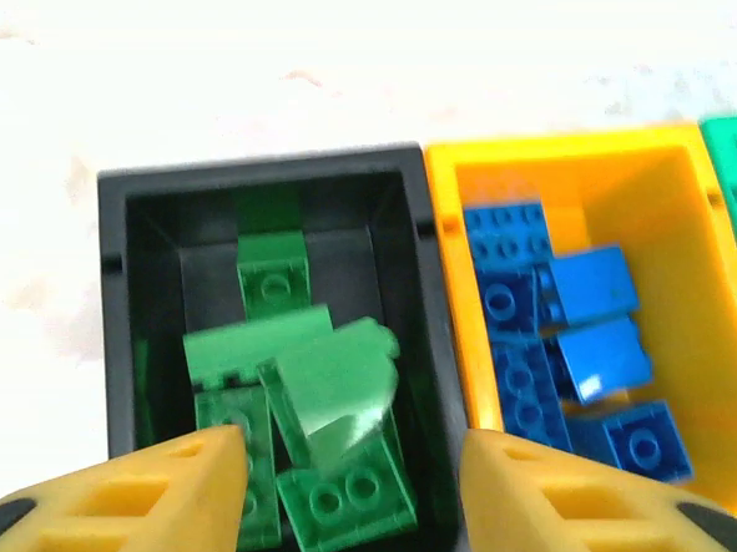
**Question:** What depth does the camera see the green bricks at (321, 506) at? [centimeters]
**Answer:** roughly 19.4 centimeters

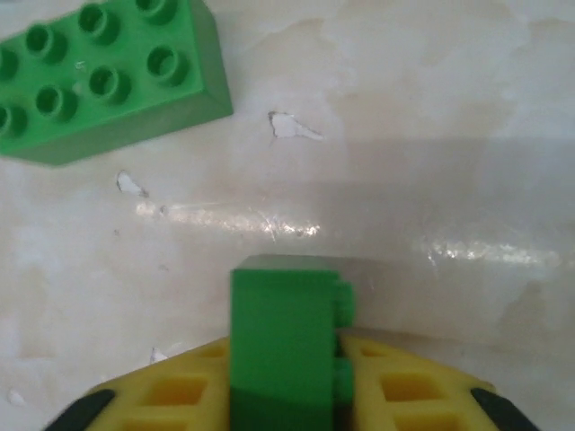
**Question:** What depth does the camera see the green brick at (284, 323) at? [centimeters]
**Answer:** roughly 6.4 centimeters

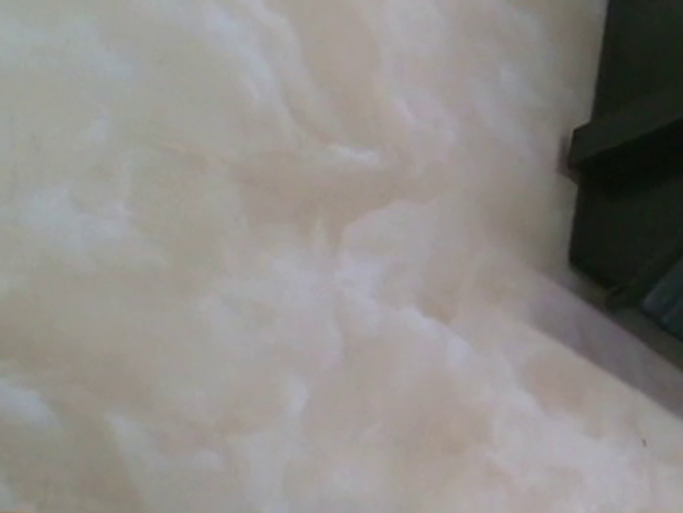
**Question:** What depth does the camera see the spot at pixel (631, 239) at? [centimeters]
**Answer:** roughly 18.8 centimeters

